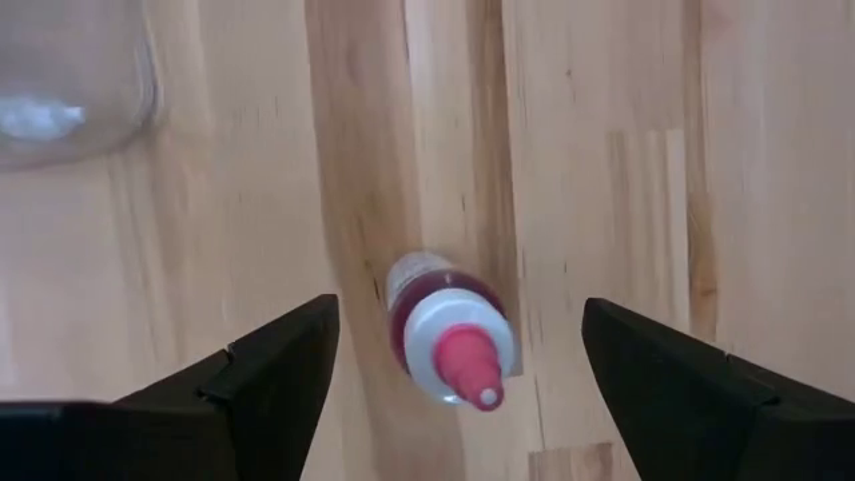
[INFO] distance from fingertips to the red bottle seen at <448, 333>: 9mm.
